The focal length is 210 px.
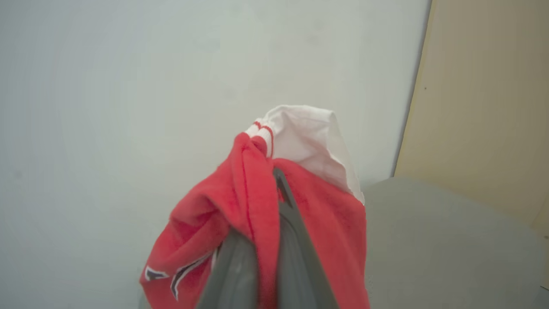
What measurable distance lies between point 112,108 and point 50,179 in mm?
205

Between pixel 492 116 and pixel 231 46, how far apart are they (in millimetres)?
847

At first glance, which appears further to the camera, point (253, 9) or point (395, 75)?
point (395, 75)

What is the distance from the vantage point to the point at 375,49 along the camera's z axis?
84.7 centimetres

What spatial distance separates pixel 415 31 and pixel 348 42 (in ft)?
1.473

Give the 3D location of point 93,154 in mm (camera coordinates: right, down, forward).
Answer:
(-407, -1, 466)

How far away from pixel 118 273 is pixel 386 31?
1.244 meters

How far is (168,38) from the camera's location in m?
0.481

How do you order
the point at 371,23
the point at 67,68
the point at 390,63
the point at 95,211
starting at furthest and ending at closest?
the point at 390,63 → the point at 371,23 → the point at 95,211 → the point at 67,68

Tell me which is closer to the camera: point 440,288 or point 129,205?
point 440,288

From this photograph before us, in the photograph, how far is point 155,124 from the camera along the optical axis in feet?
1.702

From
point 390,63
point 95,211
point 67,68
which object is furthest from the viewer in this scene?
point 390,63

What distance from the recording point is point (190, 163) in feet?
1.947

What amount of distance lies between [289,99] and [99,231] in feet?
2.122

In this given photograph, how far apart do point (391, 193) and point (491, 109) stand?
419 mm

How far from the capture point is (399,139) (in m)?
1.170

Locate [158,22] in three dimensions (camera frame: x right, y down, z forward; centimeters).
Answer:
(-24.8, -28.3, 46.3)

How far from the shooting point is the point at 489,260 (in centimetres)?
49.2

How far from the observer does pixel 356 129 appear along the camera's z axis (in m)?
0.938

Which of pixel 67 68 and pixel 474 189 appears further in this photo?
pixel 474 189

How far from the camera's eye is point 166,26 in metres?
0.472

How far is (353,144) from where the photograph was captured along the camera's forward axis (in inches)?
37.06

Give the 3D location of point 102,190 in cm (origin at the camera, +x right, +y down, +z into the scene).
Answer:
(-41.4, 8.6, 49.5)
